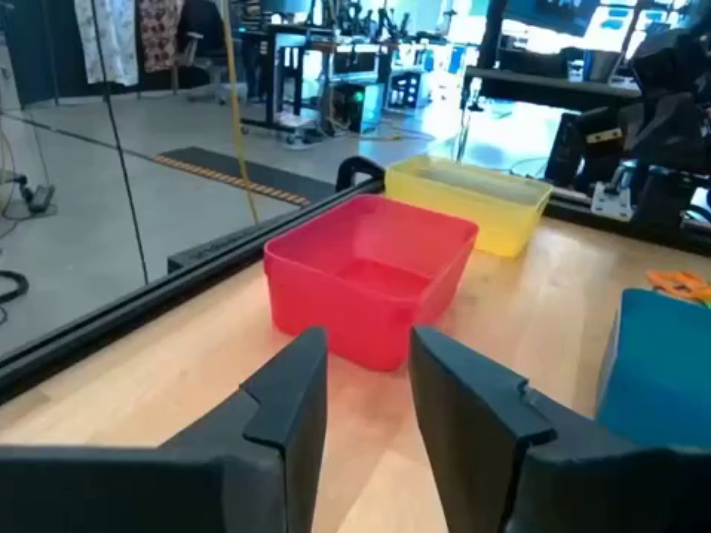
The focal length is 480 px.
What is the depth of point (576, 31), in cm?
137.5
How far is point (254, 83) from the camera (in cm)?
411.1
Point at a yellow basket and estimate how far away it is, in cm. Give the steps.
Pixel: (492, 205)
Endpoints: (387, 187), (537, 222)
Span in pixels = √((537 − 387)² + (222 − 187)²) = 154 px
Real span ≈ 17.8 cm
Depth = focal length × real span ÷ span in pixels = 480 × 17.8 ÷ 154 = 55.5 cm
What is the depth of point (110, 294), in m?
1.998
